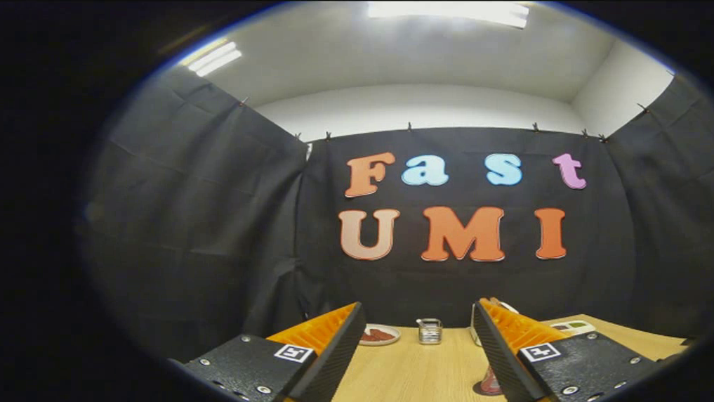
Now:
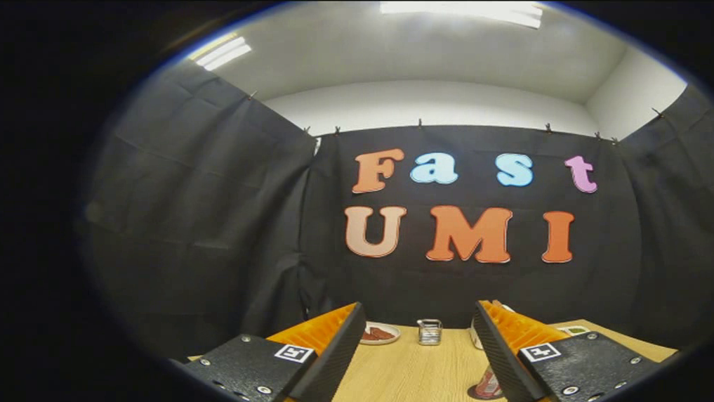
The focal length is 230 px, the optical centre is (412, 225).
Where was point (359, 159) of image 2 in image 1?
[350, 163]
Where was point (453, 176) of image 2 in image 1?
[443, 177]
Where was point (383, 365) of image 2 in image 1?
[385, 365]
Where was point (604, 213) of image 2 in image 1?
[595, 208]
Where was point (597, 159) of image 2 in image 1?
[585, 156]
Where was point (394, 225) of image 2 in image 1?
[388, 228]
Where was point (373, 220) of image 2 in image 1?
[367, 223]
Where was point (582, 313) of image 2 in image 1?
[581, 308]
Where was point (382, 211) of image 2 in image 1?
[376, 214]
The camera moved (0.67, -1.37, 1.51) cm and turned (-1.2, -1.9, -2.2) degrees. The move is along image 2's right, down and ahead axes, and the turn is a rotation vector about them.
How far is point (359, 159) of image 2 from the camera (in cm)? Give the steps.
Match in image 1: (350, 163)
Lens distortion: too large to triangulate
Depth: about 119.3 cm
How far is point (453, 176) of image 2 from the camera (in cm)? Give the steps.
Match in image 1: (443, 177)
Lens distortion: too large to triangulate
Depth: about 109.6 cm
